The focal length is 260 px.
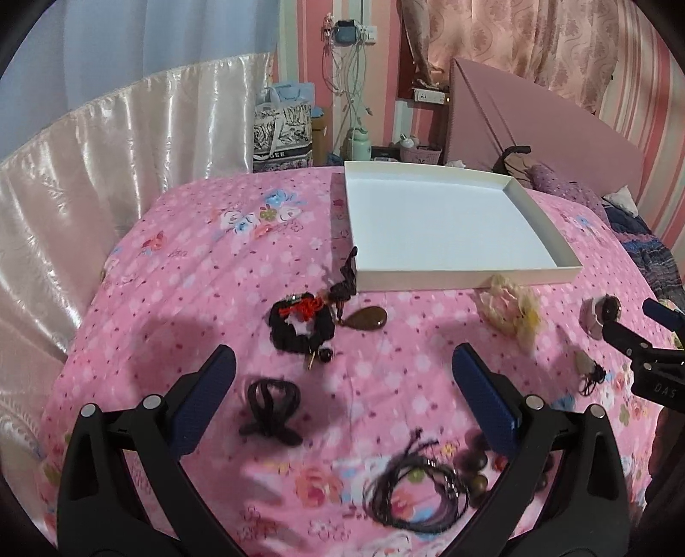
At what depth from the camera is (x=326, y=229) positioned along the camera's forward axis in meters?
0.34

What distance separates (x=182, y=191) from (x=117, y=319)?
286 mm

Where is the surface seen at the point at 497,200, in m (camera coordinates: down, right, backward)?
(-0.132, 0.281, -0.406)

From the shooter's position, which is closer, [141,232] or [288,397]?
[288,397]

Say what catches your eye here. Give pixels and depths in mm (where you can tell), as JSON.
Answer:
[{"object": "black scrunchie", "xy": [302, 324], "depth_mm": 244}, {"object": "bed", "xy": [180, 266], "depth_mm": 278}, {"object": "satin skirt", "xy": [86, 180]}, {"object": "cord bracelets", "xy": [418, 493]}, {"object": "white tray", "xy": [433, 223], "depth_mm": 351}]

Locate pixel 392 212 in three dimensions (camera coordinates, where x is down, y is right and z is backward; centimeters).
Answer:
(-8.7, 7.2, -36.4)

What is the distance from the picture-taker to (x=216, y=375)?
8.7cm

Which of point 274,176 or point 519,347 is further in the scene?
point 274,176

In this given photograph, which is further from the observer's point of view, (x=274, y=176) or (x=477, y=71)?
(x=477, y=71)

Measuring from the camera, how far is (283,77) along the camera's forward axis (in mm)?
927

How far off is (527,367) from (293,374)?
22.9 centimetres

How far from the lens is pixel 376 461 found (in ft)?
0.53

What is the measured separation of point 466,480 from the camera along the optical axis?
13.7cm

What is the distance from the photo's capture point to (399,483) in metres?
0.15

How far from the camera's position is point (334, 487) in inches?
5.76

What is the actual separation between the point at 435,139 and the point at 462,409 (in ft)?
4.29

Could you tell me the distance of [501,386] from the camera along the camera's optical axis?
0.07 metres

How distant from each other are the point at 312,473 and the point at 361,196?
14.11 inches
